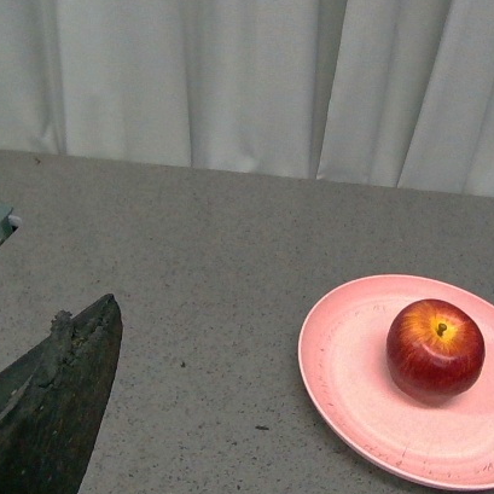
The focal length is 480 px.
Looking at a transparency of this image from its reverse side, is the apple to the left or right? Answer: left
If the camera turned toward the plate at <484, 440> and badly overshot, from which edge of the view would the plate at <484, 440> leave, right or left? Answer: left
